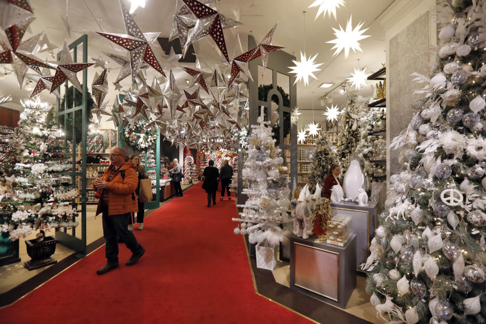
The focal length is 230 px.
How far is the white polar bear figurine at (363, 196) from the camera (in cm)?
311.9
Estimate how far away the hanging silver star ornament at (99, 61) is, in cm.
303.7
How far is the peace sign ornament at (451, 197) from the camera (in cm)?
160.4
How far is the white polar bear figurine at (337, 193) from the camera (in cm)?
338.1
